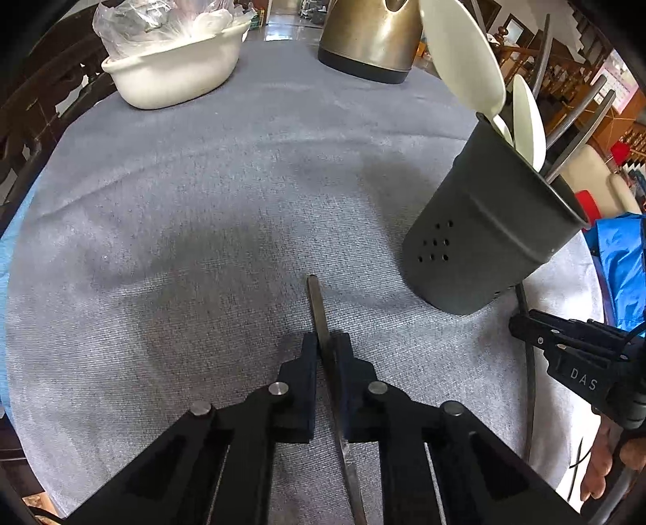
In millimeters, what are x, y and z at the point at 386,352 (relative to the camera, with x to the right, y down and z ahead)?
(36, 42, 129)

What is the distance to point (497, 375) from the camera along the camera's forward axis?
13.6cm

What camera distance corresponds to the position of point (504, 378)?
0.448ft

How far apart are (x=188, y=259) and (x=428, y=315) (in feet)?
0.485

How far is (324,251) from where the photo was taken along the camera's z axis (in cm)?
14.6

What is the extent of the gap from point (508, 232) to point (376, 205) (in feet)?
0.351

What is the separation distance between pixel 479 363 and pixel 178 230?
0.215 meters

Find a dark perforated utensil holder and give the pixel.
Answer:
(484, 242)

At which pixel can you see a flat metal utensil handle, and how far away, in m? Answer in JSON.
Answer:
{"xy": [317, 303], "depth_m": 0.132}

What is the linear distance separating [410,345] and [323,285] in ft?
0.201

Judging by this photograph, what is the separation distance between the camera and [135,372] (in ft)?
0.321

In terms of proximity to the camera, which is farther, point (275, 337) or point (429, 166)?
point (429, 166)

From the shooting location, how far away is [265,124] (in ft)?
0.607

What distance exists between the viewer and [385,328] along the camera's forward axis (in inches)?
5.32

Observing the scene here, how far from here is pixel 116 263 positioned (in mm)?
116

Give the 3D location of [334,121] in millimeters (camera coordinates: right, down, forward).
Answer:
(11, -149, 204)

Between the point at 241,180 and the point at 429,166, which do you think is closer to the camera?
the point at 241,180

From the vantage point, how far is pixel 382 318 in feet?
0.449

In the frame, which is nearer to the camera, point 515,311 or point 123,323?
point 123,323
